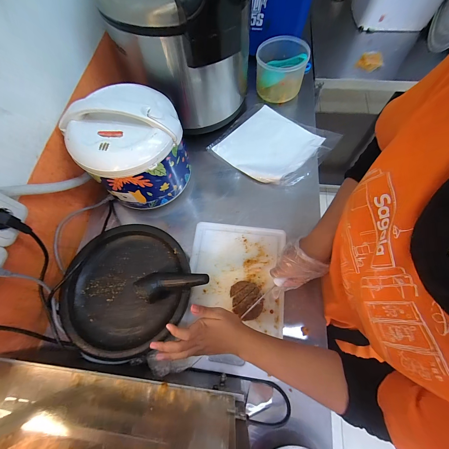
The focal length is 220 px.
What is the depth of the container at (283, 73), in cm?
73.9
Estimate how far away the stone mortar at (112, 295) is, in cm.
52.5
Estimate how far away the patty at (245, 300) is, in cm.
53.0
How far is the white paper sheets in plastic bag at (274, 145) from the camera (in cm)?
70.6
